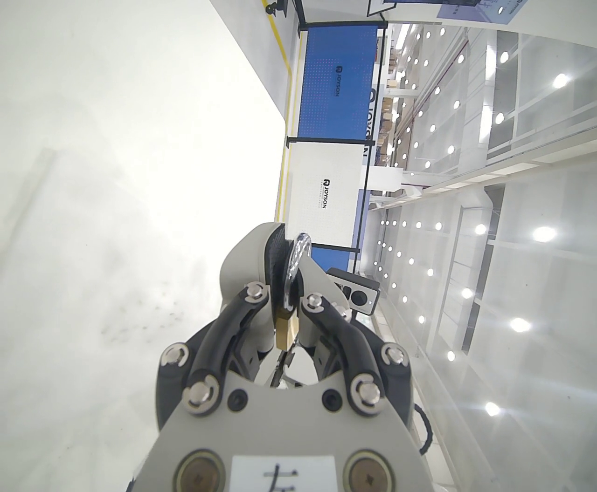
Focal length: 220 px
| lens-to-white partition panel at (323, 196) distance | 9.9 feet. |
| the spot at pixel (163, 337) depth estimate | 0.9 feet. |
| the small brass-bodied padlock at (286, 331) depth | 0.4 feet. |
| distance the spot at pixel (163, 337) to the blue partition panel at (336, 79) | 10.9 feet. |
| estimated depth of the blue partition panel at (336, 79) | 8.8 feet. |
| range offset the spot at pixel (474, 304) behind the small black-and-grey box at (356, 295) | 13.7 feet. |
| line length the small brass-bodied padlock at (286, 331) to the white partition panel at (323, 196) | 9.9 feet. |
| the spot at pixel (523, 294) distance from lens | 11.4 feet. |
